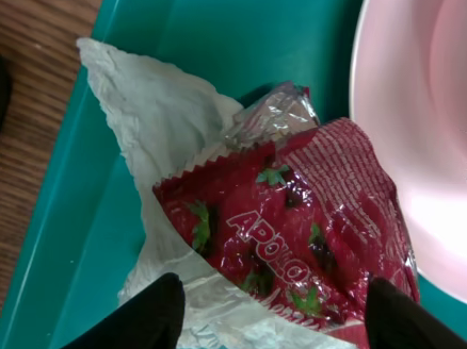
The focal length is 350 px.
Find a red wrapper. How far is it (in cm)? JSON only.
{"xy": [286, 212], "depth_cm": 9.4}
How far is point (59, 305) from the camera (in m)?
0.14
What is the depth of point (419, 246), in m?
0.14
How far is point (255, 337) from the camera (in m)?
0.12
